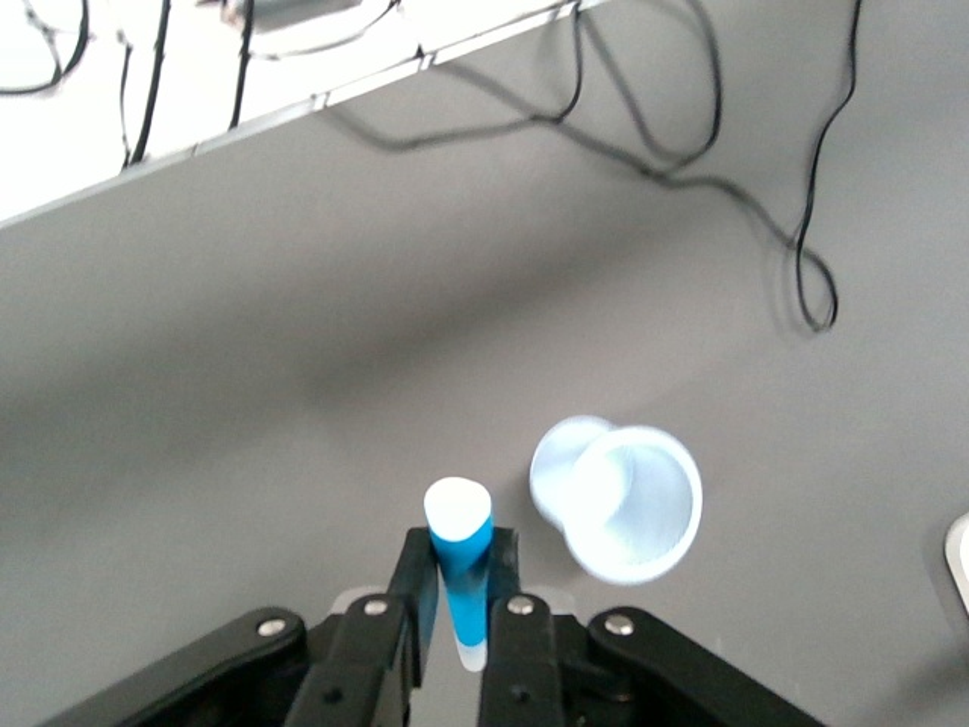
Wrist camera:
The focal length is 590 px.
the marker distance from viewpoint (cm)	15.3
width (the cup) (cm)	12.3
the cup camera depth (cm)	43.6
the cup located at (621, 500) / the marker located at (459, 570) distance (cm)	30.6
